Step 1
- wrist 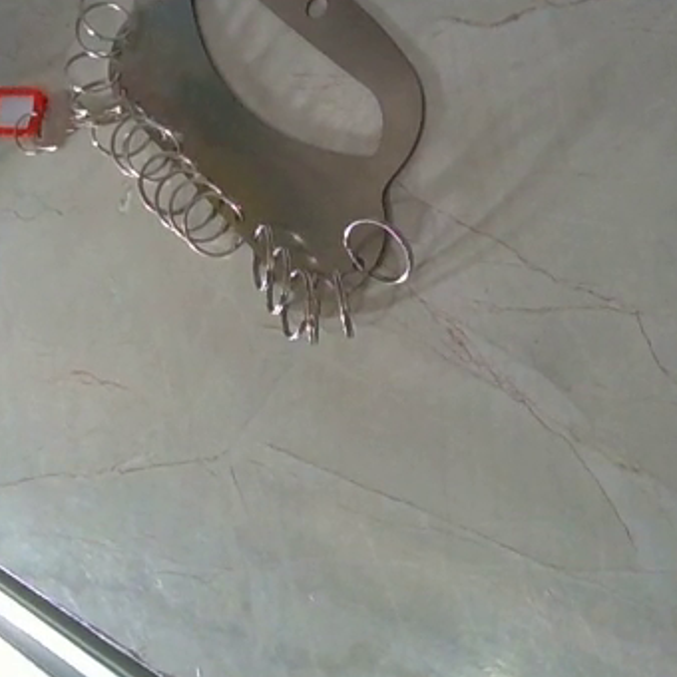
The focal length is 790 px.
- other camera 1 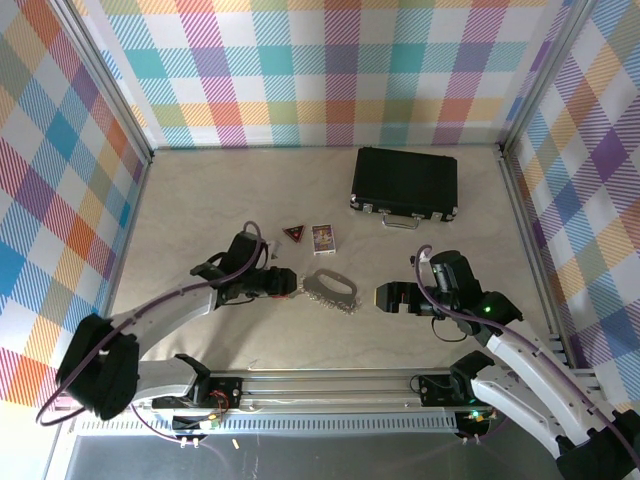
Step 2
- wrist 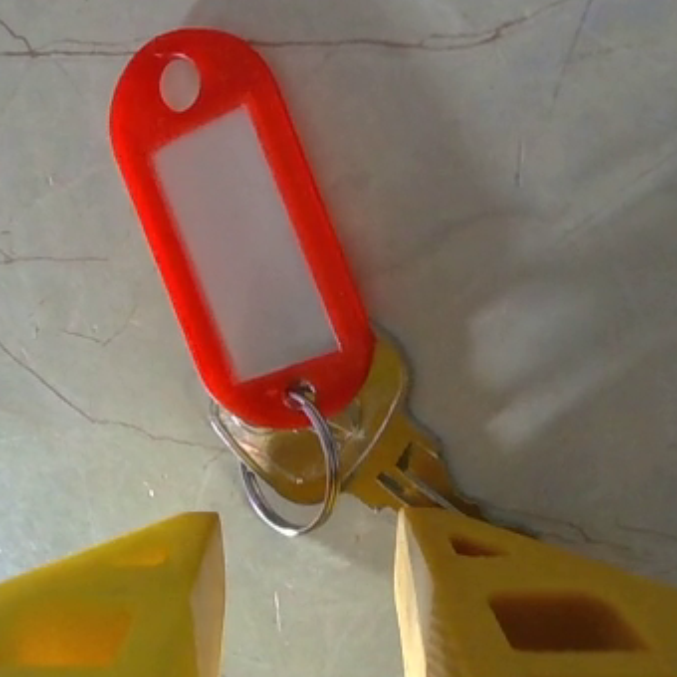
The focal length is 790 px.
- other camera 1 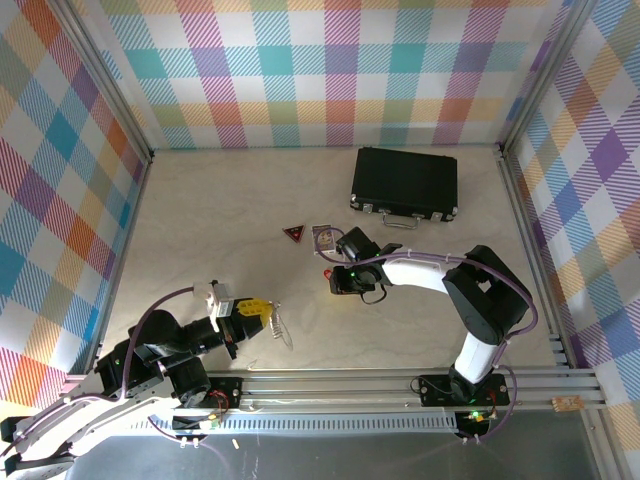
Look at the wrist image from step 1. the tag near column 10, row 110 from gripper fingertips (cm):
30.6
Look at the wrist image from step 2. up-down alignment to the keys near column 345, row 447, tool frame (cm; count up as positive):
1.1
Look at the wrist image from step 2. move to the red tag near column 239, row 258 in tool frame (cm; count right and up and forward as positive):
-0.8, 3.0, 1.8
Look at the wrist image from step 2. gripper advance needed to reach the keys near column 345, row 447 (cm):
0.7
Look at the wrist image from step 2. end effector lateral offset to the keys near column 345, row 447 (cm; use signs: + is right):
0.4
